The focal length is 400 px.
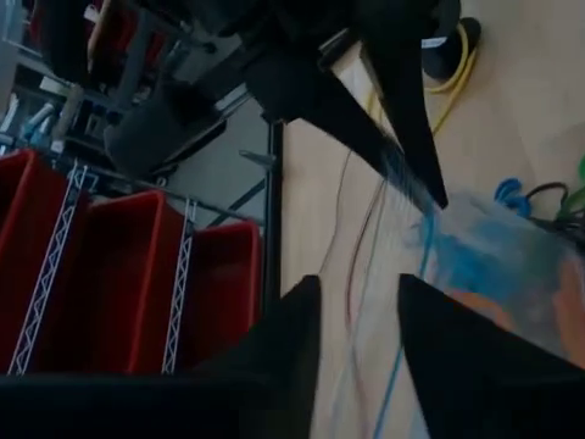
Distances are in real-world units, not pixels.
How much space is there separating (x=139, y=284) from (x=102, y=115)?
108.43 inches

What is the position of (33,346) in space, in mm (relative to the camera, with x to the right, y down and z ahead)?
(-568, 281, 917)

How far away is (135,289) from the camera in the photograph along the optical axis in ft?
4.15

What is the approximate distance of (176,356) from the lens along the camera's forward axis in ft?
3.65

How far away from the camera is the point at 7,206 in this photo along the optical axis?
110.8 centimetres

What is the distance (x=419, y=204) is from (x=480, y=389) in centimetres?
9.9

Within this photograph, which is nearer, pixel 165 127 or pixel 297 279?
pixel 165 127

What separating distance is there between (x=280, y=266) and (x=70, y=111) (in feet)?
11.07

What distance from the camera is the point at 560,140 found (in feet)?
0.91

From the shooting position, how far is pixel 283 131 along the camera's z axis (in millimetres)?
659

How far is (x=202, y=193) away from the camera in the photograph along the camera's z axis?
3.06 m

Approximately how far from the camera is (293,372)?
0.06 m

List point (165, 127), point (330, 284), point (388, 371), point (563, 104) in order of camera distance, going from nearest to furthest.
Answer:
point (165, 127) → point (563, 104) → point (388, 371) → point (330, 284)

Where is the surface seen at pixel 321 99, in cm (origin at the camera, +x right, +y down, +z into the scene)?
(1.0, -4.2, 13.8)

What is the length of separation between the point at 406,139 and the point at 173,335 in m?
1.11

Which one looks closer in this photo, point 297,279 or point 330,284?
point 330,284

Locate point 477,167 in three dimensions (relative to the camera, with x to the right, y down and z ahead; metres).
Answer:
(0.162, -0.045, 0.332)

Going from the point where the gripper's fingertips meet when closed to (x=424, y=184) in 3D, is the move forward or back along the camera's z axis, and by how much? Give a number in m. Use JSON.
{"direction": "forward", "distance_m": 0.040}

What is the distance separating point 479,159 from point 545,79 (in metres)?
0.08

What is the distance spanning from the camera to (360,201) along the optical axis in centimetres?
45.0

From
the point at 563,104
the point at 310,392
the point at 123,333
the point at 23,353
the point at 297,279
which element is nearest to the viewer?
the point at 310,392

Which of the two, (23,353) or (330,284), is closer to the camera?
(330,284)

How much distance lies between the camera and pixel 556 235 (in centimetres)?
24.9

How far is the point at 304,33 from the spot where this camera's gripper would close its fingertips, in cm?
8.5

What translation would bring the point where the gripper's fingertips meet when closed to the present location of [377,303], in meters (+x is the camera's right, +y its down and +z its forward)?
(0.064, 0.063, 0.277)

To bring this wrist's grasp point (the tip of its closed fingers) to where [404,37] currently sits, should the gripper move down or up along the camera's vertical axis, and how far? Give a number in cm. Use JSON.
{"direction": "up", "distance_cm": 8.0}

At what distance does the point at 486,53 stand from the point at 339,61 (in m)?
0.26
